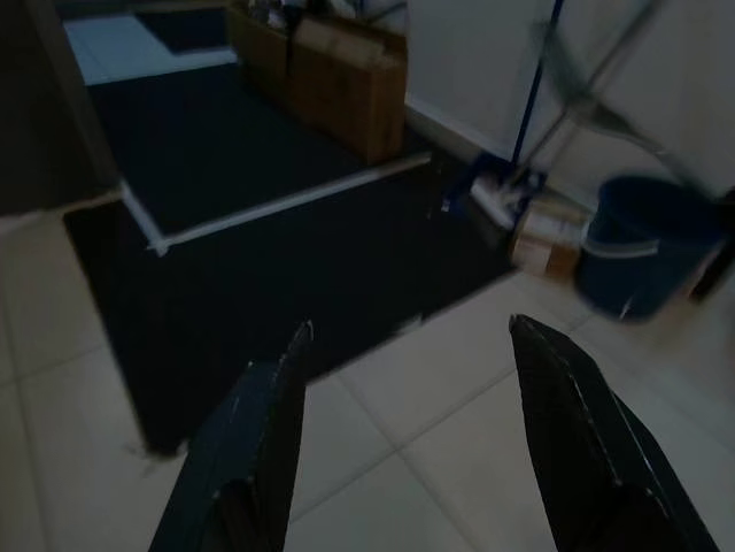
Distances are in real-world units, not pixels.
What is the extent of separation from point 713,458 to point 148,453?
103.6 centimetres

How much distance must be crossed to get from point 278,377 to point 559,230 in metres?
1.20

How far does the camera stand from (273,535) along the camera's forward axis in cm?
7.8

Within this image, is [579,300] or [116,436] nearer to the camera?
[116,436]

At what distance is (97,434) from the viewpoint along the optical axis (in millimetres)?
836

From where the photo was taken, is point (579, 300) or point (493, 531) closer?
point (493, 531)

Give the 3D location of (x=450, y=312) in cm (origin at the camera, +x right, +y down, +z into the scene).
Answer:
(18.2, 8.7, 110.2)

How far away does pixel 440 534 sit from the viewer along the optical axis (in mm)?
754

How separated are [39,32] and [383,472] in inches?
46.98

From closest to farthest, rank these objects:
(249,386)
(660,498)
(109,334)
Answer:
(660,498)
(249,386)
(109,334)

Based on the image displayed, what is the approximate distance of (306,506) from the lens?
768 millimetres

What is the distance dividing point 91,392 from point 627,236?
1.14 metres

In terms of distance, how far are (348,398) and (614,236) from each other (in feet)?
2.23

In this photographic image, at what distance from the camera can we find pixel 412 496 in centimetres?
79.3

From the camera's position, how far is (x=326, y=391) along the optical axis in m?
0.92

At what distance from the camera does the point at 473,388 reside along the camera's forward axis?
95.2 cm

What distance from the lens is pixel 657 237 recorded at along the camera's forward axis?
943mm

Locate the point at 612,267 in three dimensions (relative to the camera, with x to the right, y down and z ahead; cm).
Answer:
(54.6, -1.8, 106.3)

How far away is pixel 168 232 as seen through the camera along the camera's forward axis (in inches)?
49.01

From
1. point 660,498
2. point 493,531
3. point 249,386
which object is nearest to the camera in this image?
point 660,498

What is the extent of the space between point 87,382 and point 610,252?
113.3cm

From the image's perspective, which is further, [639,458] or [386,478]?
[386,478]

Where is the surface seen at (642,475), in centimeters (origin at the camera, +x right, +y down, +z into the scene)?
(3.8, 2.8, 6.6)
